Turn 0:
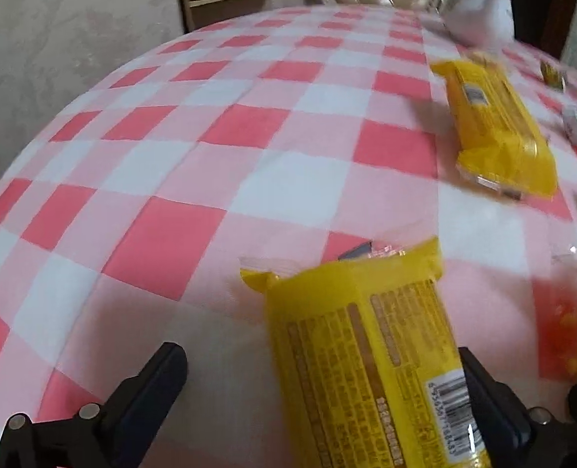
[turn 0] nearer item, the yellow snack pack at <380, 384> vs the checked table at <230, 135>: The yellow snack pack.
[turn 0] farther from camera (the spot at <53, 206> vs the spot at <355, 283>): The spot at <53, 206>.
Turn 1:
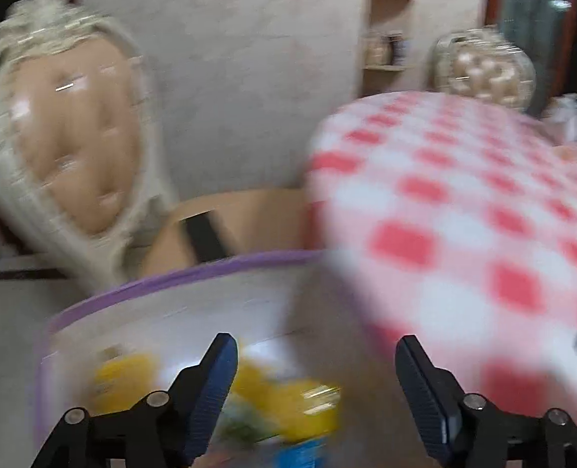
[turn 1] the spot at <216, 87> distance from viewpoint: 969 millimeters.
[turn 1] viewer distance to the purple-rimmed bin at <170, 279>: 222 millimeters.
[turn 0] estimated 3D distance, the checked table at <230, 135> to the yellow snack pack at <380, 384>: 189 millimeters.
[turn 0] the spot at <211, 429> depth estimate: 95 millimeters.
